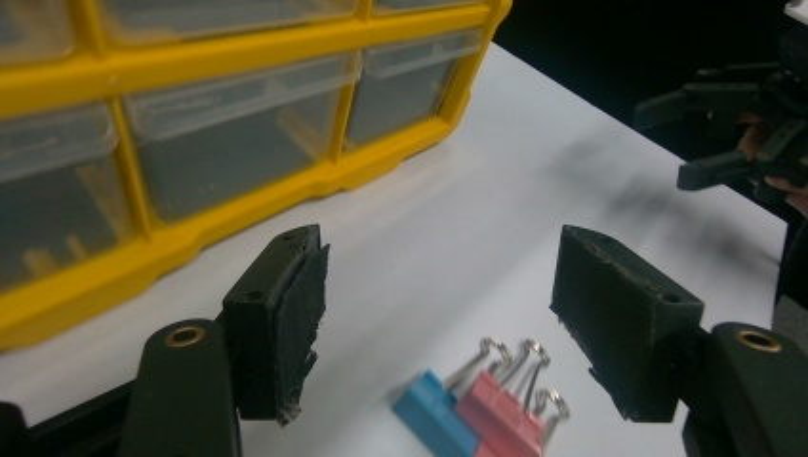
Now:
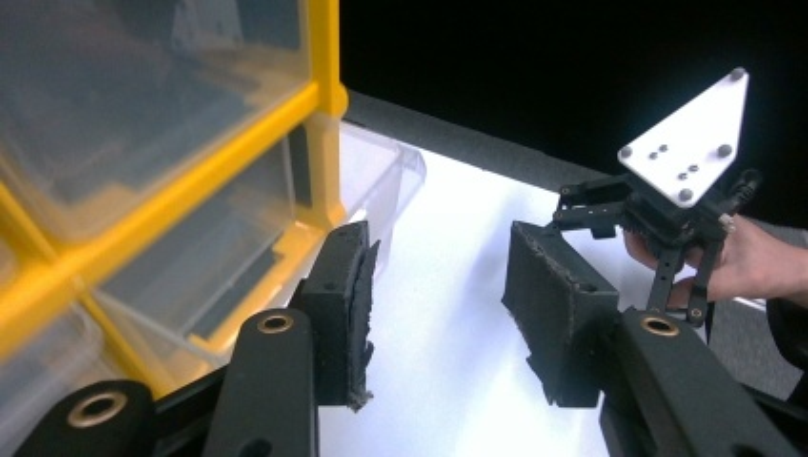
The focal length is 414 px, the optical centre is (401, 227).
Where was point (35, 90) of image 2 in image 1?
out of view
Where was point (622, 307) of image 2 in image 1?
[701, 237]
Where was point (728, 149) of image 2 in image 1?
out of view
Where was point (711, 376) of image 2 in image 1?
on the gripper
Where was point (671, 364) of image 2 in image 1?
on the gripper
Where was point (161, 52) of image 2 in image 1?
out of view
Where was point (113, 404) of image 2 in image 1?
on the gripper
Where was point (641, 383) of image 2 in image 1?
on the gripper
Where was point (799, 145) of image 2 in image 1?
out of view
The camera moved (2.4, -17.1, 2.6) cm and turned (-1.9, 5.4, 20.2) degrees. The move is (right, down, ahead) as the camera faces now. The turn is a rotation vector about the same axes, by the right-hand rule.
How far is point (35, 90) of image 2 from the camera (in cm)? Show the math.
In image 1: out of view, so can't triangulate
Depth by eye ≈ 9.3 cm
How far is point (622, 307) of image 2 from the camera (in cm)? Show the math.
In image 1: (701, 237)
Lens distortion: small
With the camera's turn undone = (701, 237) rotated by (1.9, -5.4, -20.2) degrees = (631, 131)
Parallax in y = 131 − 307 = -176 px
Pixels from centre = 131 − 227 = -96 px
Depth = (focal length × move down − pixels from centre × move ahead) / parallax = (414 × (-17.1) − (-96) × 2.6) / (-176) = (-7079.4 − (-249.6)) / (-176) = -6829.8 / (-176) = 38.8 cm
